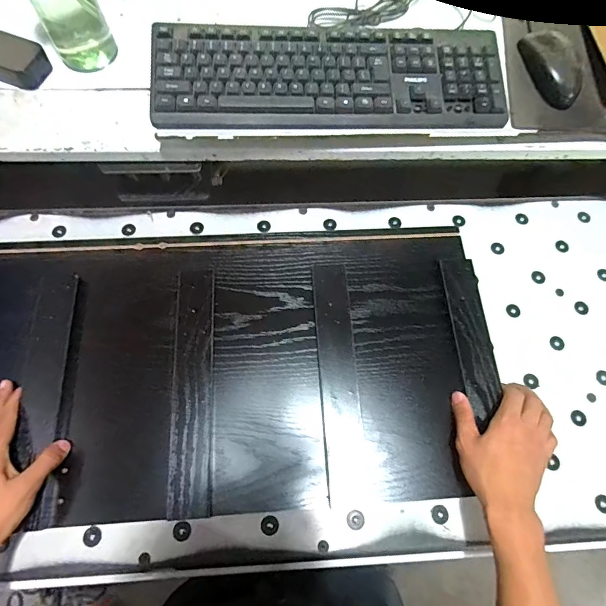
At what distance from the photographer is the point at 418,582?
3.952 feet

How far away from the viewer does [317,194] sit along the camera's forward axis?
2.963ft

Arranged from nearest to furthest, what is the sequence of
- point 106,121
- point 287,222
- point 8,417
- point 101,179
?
point 8,417, point 106,121, point 287,222, point 101,179

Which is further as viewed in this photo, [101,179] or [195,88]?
[101,179]

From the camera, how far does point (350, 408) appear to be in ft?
1.617

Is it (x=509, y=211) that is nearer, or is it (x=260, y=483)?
(x=260, y=483)

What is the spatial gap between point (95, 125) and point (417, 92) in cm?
40.6

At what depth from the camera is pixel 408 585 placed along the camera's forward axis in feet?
3.958

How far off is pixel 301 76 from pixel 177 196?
25.7 cm

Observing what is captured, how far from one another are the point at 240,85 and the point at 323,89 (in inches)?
3.96

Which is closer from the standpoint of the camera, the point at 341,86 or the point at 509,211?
the point at 341,86

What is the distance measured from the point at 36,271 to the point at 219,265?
9.67 inches

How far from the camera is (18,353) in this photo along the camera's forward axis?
0.506 metres

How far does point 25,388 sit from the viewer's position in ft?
1.585

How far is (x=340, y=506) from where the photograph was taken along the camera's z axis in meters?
0.476

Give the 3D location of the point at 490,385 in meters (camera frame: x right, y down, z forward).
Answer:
(0.231, 0.102, 0.502)

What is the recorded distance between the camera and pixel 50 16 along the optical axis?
20.12 inches

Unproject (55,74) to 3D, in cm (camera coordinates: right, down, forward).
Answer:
(-33.4, -30.9, 54.8)

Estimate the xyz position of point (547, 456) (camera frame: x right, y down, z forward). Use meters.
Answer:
(0.276, 0.174, 0.459)

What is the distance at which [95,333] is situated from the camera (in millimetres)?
518

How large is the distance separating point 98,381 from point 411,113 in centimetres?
51.0

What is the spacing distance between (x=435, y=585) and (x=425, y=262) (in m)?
1.101

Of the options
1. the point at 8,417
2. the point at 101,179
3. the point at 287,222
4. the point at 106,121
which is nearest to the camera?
the point at 8,417
